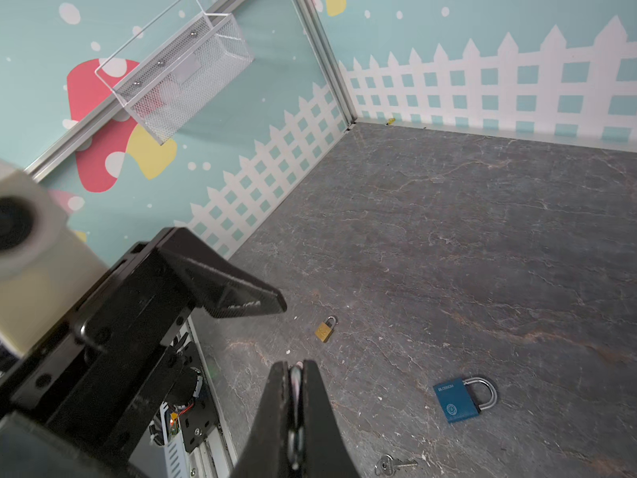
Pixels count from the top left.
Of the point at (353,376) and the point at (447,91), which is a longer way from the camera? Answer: point at (447,91)
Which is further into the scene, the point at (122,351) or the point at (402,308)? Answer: point at (402,308)
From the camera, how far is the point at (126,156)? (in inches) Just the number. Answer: 22.4
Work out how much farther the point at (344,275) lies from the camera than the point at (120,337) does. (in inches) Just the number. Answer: 15.5
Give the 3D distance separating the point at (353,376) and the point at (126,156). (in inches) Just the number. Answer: 24.9
